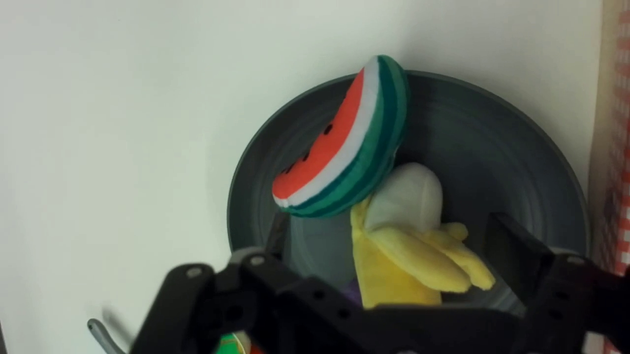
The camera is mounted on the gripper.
The depth of the banana plushie at column 403, row 260 is 201 mm.
In this image, the depth of the watermelon plushie at column 364, row 147 is roughly 203 mm.
The spot at pixel column 15, row 250 is more remote from the camera than the spot at pixel column 194, row 168 by 105 mm.
Of the spot at pixel column 270, row 200 and the spot at pixel column 30, row 144, the camera is closer to the spot at pixel column 270, row 200.
The spot at pixel column 109, row 235 and the spot at pixel column 170, row 59 differ in depth, and the closer of them is the spot at pixel column 170, row 59.
Along the camera's viewing axis, the spot at pixel column 244, row 204 is 300 mm out.
